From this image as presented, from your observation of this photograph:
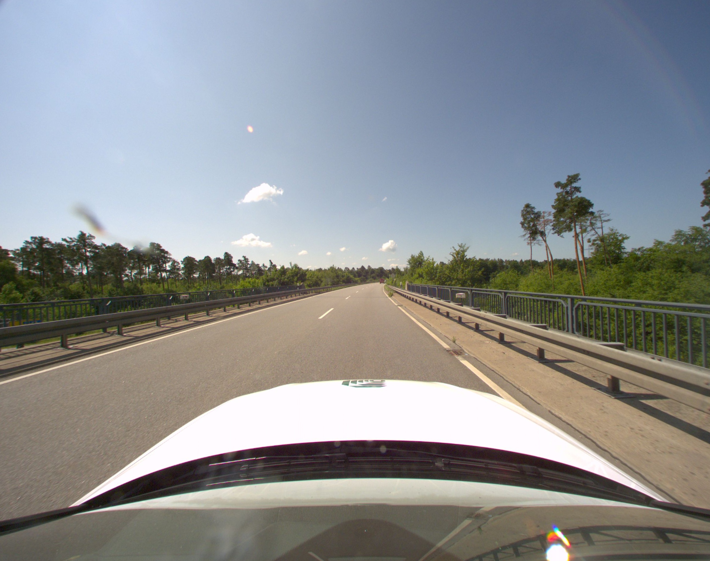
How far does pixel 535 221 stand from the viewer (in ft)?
172

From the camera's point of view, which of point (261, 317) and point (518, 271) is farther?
point (518, 271)

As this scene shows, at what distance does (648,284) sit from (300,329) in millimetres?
44234

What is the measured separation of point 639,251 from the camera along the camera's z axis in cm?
6253

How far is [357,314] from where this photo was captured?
12297 mm

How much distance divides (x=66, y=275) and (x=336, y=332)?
108m

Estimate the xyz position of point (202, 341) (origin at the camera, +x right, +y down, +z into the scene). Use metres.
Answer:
(-4.01, 1.57, 6.78)

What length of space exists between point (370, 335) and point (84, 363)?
5945 millimetres

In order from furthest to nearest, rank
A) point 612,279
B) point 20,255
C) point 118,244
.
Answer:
1. point 20,255
2. point 118,244
3. point 612,279

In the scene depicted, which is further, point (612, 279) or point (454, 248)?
point (612, 279)

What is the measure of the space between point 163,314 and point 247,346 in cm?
419

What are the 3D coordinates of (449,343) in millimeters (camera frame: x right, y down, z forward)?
(2169, 1538, 6400)

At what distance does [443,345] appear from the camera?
613 centimetres

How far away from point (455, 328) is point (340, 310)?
23.3 feet

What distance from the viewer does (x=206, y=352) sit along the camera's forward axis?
5.71 m

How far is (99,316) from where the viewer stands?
6380mm

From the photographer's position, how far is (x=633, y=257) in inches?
2358

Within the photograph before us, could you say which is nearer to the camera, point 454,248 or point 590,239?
point 454,248

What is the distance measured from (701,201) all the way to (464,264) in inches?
1512

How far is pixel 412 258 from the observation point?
46.1m

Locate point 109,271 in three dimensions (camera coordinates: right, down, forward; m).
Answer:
(-65.28, -2.00, 69.14)

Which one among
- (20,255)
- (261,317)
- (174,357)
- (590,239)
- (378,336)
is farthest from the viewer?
(20,255)

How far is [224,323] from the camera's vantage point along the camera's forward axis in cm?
980
